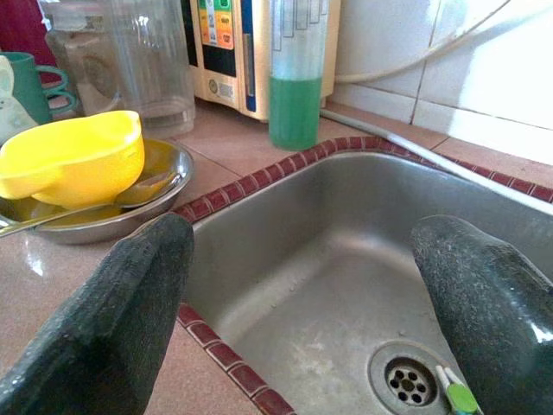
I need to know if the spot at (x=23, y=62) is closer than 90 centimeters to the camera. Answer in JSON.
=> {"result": true}
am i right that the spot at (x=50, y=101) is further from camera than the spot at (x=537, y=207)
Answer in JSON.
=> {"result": true}
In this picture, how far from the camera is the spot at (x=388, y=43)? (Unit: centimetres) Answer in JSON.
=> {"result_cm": 45.1}
